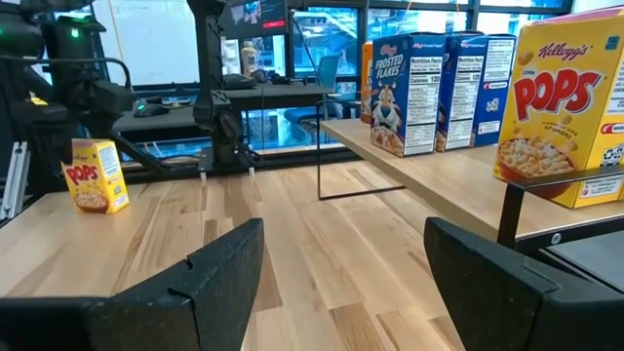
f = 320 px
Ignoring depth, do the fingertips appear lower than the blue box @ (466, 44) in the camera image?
Yes.
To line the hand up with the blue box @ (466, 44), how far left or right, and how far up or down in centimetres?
13.7 cm right and 6.9 cm up to line up with the blue box @ (466, 44).
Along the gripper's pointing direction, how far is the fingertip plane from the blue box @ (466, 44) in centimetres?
24.5 cm ahead.
